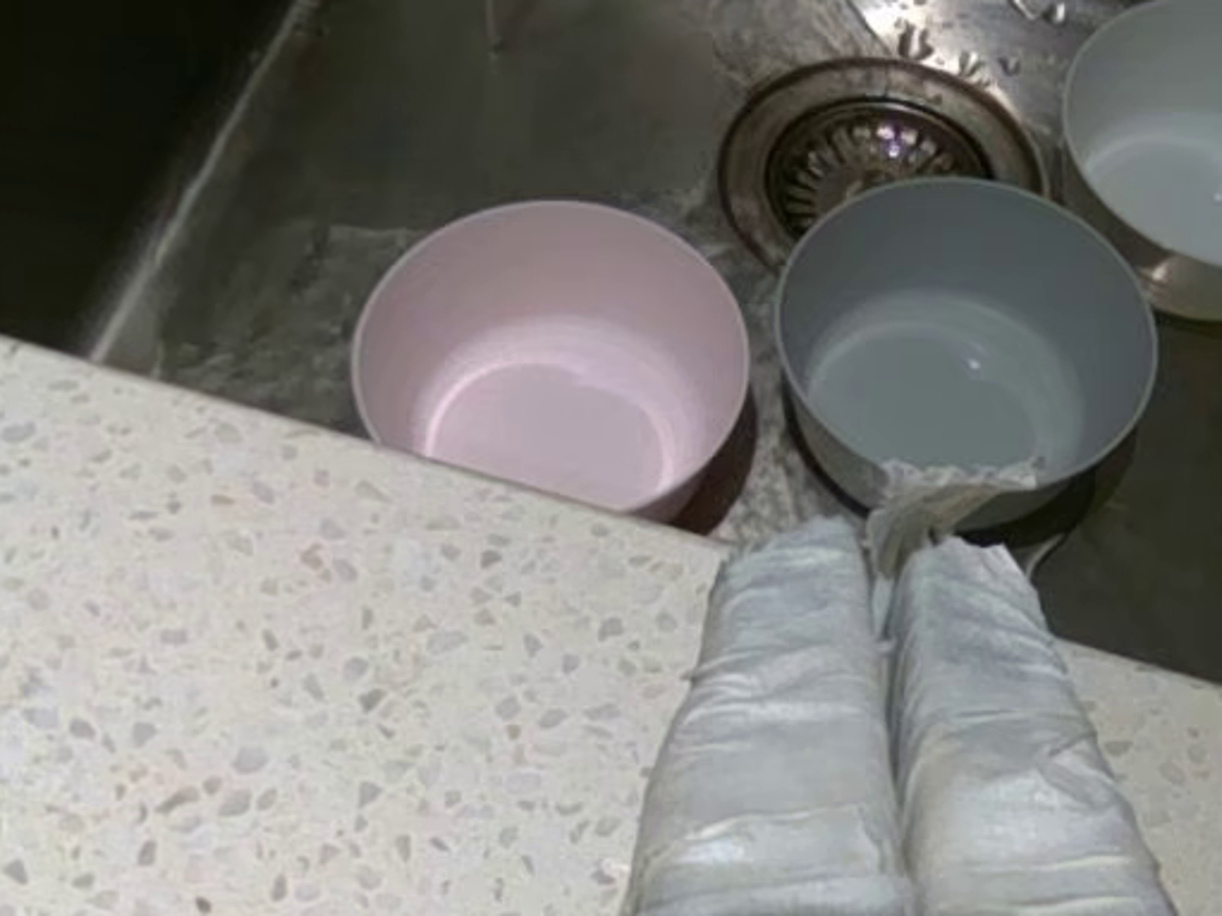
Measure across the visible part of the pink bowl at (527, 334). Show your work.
Real span ≈ 12.4 cm
Edge pixels: (373, 291), (743, 396)
Span in the image = √((743 − 373)² + (396 − 291)²) = 385 px
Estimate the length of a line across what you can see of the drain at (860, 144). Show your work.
Real span ≈ 10.9 cm
Edge pixels: (721, 184), (997, 107)
Span in the image = √((997 − 721)² + (184 − 107)²) = 287 px
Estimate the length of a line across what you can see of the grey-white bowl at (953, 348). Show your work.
Real span ≈ 12.1 cm
Edge pixels: (776, 316), (1151, 384)
Span in the image = √((1151 − 776)² + (384 − 316)²) = 381 px
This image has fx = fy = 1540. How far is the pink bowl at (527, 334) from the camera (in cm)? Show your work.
Distance = focal length × real span / span in the image = 1540 × 12.4 / 385 = 49.6 cm
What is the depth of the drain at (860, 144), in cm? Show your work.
Distance = focal length × real span / span in the image = 1540 × 10.9 / 287 = 58.5 cm
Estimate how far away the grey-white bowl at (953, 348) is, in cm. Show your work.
Distance = focal length × real span / span in the image = 1540 × 12.1 / 381 = 48.9 cm
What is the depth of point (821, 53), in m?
0.59
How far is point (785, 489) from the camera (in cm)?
50.4
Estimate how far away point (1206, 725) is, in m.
0.24
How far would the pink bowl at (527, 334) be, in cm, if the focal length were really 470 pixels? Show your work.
Distance = focal length × real span / span in the image = 470 × 12.4 / 385 = 15.1 cm
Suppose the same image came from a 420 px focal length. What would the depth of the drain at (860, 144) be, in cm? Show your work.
Distance = focal length × real span / span in the image = 420 × 10.9 / 287 = 16.0 cm
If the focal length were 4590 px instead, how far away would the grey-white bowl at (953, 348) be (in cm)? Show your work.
Distance = focal length × real span / span in the image = 4590 × 12.1 / 381 = 145.8 cm
